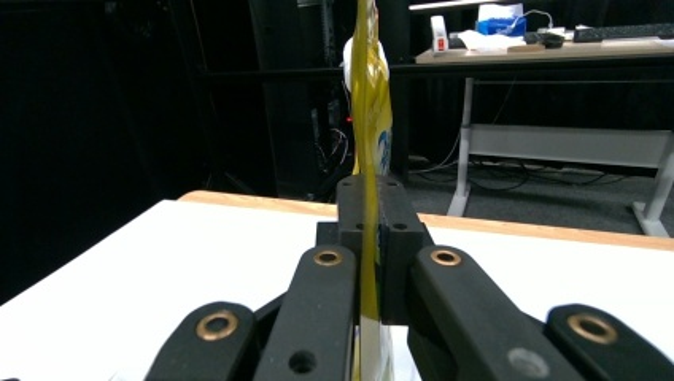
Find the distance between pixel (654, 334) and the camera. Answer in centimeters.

Pixel (654, 334) lies at roughly 29.1 cm from the camera.

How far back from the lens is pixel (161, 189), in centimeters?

Pixel (161, 189) appears at a camera distance of 137.5 cm.

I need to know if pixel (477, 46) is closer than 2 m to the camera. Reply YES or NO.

YES

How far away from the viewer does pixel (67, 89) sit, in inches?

The estimated depth of pixel (67, 89) from the camera is 40.7 in.

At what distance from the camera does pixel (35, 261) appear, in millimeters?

Pixel (35, 261) lies at roughly 1012 mm from the camera.

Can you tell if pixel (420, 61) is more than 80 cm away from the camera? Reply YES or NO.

YES

